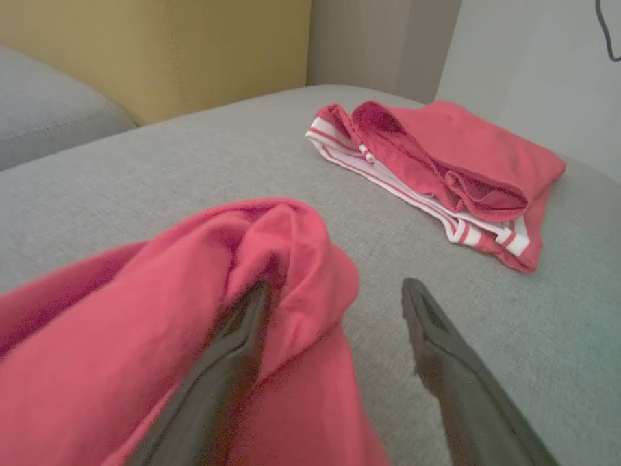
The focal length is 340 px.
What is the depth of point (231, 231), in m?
0.101
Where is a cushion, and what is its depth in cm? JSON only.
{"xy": [557, 324], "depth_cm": 20.1}
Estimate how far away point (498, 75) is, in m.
0.699
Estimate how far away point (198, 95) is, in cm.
48.5
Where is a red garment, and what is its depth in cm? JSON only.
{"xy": [463, 168], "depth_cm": 22.9}
